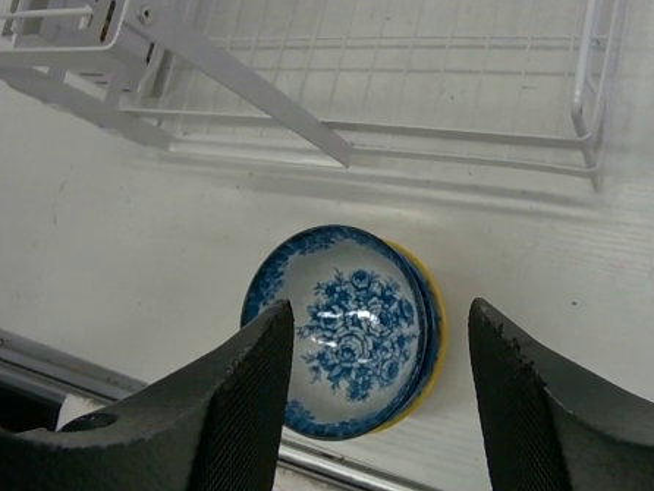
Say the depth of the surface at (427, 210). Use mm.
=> Somewhere near 401 millimeters.
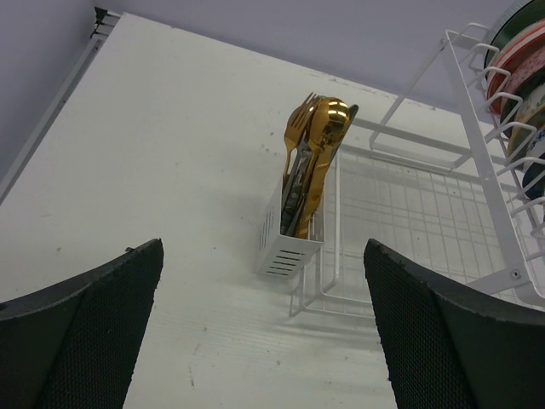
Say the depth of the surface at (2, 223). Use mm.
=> Somewhere near 380 millimeters.
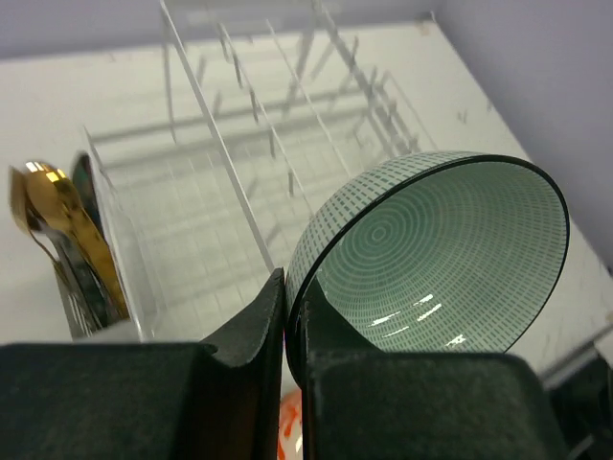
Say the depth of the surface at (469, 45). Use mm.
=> Somewhere near 828 millimeters.
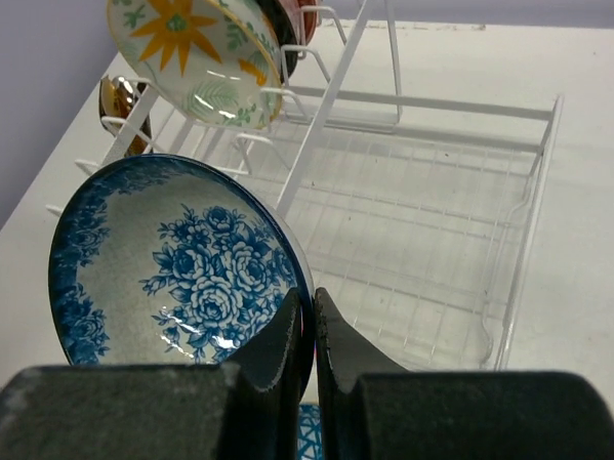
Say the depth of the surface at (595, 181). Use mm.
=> Somewhere near 442 millimeters.
